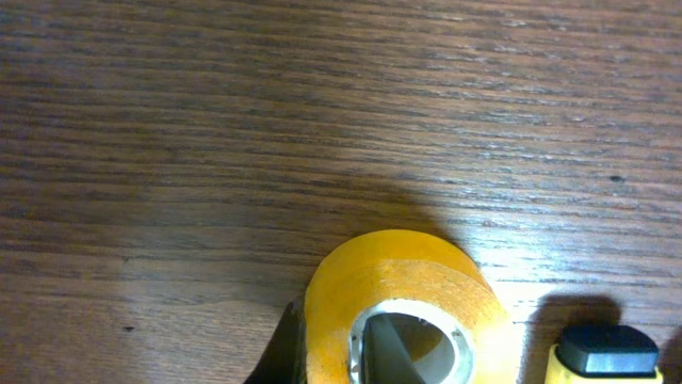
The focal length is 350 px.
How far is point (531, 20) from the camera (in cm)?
7.6
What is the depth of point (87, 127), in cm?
8.5
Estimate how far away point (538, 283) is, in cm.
9.7
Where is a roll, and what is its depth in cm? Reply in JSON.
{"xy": [396, 272], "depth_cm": 8.0}
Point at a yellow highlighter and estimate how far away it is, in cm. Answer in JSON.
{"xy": [602, 353], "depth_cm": 8.9}
